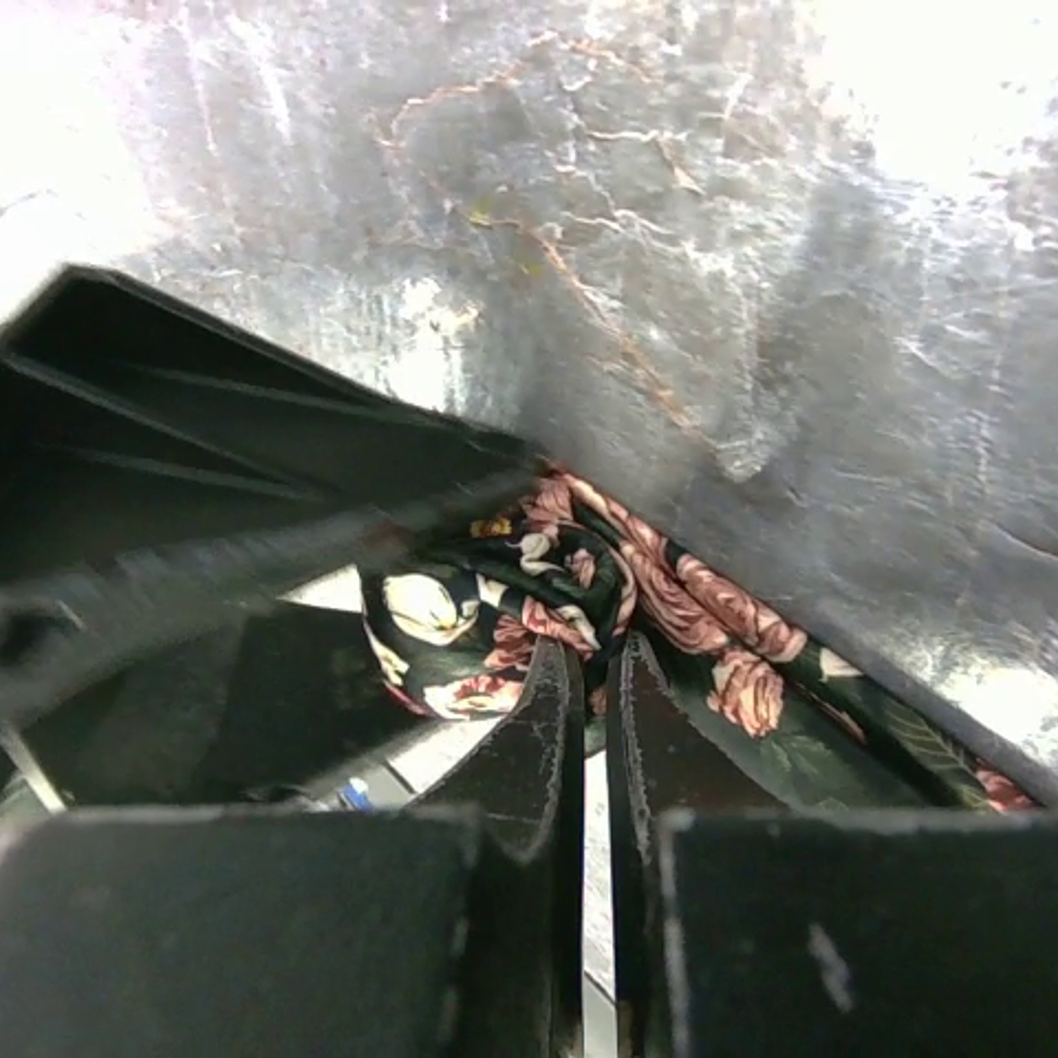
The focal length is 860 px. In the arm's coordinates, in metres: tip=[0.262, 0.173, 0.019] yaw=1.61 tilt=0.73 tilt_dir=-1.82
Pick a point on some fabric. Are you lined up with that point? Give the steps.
Fabric: pixel (567, 567)
Spot straight below the gripper: (654, 607)
Error right in the picture ≈ -0.010 m
Error up in the picture ≈ 0.012 m
Picture right, in the arm's axes = (cos(yaw), sin(yaw)) = (cos(1.61), sin(1.61)) = (-0.039, 0.999)
Picture up, in the arm's axes = (-sin(yaw), cos(yaw)) = (-0.999, -0.039)
Move = error right × picture right + error up × picture up = -0.010 × (-0.039, 0.999) + 0.012 × (-0.999, -0.039) = (-0.012, -0.010) m
New position = tip + move = (0.262, 0.173) + (-0.012, -0.010) = (0.250, 0.163) m
Distance to move = √((-0.012)² + (-0.010)²) = 0.016 m
Lined up (within 0.02 m)? 0.016 < 0.02, so yes
